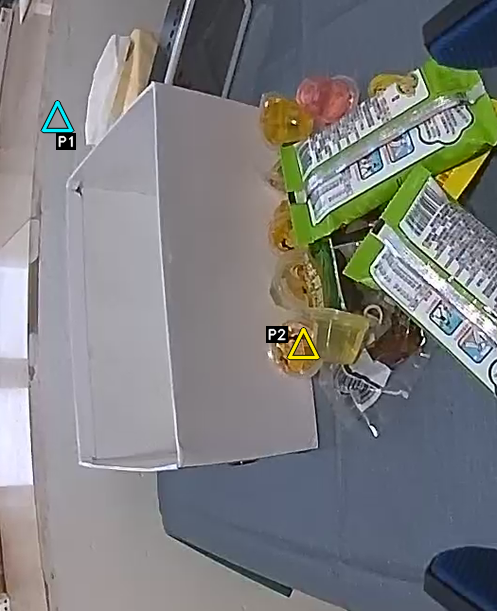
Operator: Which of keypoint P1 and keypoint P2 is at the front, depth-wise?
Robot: keypoint P2
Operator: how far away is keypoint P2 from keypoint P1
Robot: approx. 19.5 inches
